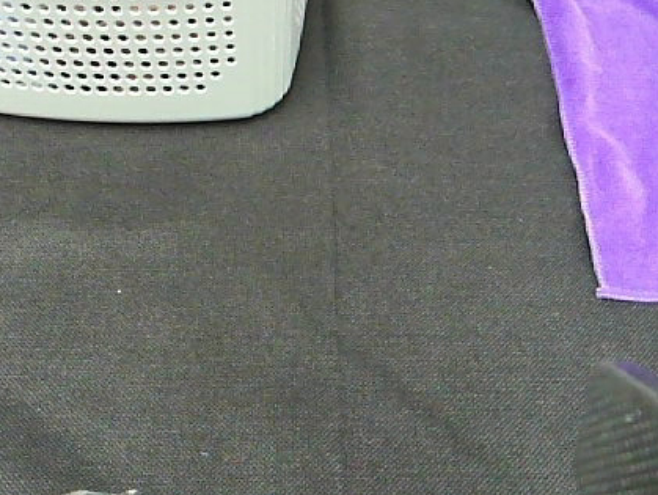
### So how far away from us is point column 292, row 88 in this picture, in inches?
I'd say 21 inches.

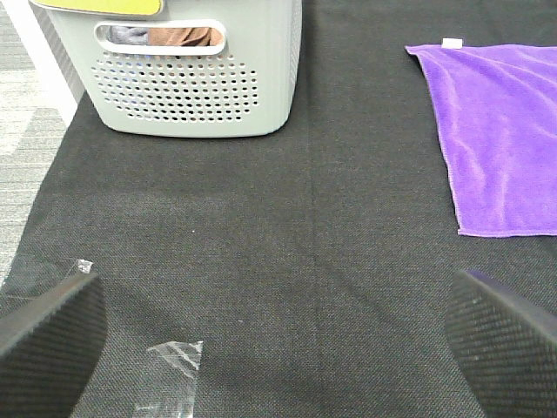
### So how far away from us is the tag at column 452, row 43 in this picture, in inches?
I'd say 24 inches.

